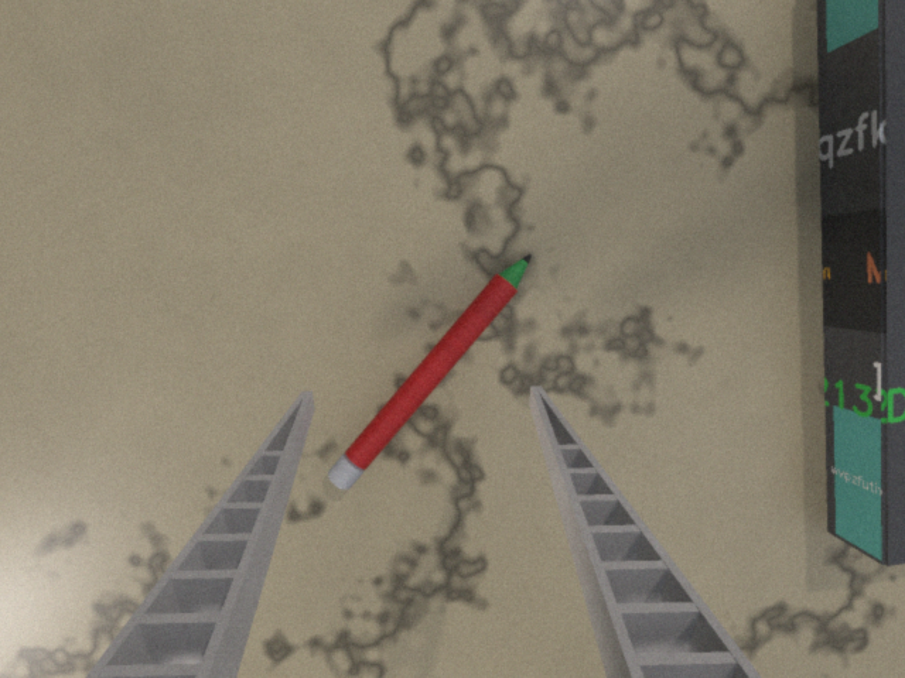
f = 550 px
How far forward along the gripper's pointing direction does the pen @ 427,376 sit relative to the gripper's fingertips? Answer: 18 millimetres.
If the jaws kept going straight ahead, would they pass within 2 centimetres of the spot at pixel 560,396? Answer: Nope.
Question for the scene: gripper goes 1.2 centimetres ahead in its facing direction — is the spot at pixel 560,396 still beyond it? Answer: Yep.
